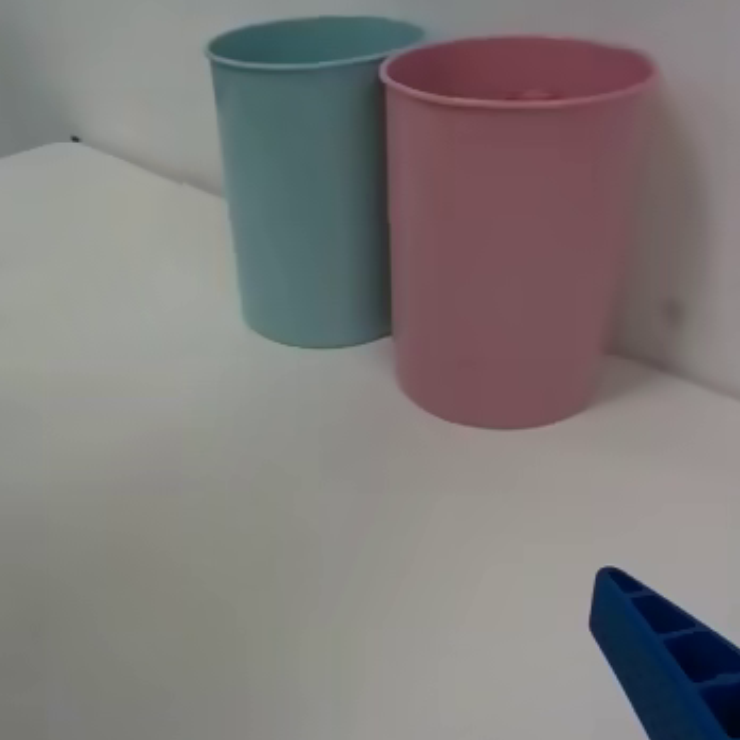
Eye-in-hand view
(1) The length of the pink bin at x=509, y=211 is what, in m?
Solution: 0.265 metres
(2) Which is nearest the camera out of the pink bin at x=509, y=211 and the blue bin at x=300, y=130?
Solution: the pink bin
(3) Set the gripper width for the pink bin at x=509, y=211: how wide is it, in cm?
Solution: 14.5 centimetres
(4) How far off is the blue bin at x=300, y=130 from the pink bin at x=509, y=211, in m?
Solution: 0.162 metres
